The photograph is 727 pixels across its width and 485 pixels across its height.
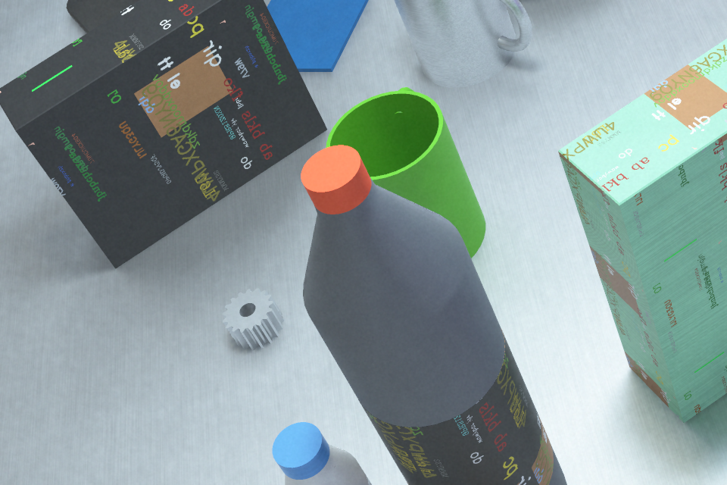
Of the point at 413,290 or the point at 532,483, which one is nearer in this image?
the point at 413,290

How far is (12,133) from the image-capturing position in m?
1.30

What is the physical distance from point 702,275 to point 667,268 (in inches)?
1.21

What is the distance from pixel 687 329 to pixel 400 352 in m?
0.21

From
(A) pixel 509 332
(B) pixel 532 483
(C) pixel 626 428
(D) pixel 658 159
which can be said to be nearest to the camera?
(D) pixel 658 159

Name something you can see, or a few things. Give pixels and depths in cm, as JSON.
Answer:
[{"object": "bottle", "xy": [417, 334], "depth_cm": 67.2}]

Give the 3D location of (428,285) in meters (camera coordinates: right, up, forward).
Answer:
(0.032, -0.021, 0.667)

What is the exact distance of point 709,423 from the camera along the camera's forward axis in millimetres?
848

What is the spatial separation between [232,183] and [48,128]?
0.566ft

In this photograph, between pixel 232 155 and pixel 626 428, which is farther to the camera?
pixel 232 155

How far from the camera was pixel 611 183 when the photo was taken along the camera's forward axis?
0.72 meters

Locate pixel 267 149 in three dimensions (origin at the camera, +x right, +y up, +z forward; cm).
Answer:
(-7.9, 7.7, 113.2)

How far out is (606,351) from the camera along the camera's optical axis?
2.984ft

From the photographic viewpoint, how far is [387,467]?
0.91 metres

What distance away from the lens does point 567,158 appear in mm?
743

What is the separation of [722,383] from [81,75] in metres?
0.52

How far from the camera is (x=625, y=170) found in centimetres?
72.2

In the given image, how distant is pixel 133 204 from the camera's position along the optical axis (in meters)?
1.10
